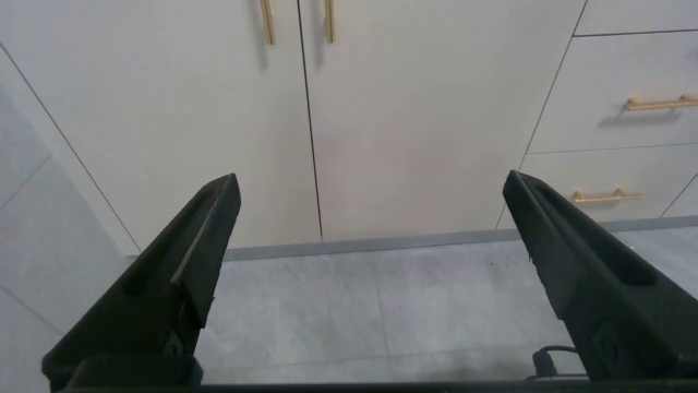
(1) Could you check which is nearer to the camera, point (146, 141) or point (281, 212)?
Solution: Point (146, 141)
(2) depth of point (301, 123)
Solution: 24.2 inches
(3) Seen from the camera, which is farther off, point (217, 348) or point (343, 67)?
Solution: Point (217, 348)
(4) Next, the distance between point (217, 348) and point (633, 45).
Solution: 38.6 inches
